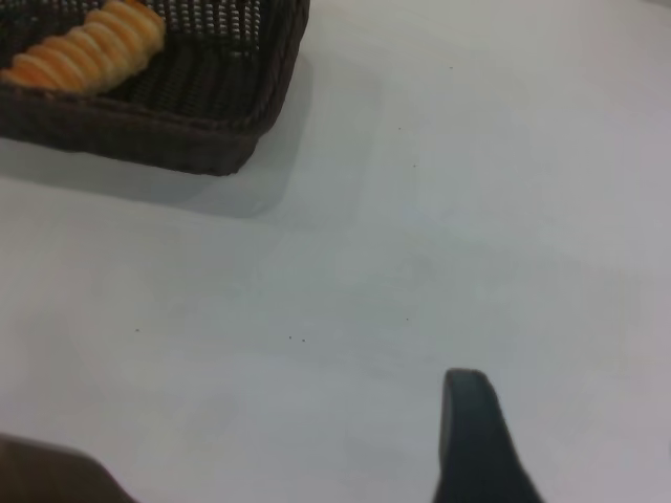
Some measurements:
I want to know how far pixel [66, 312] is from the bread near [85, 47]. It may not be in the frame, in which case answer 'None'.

about 8.5 in

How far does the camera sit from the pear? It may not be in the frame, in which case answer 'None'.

None

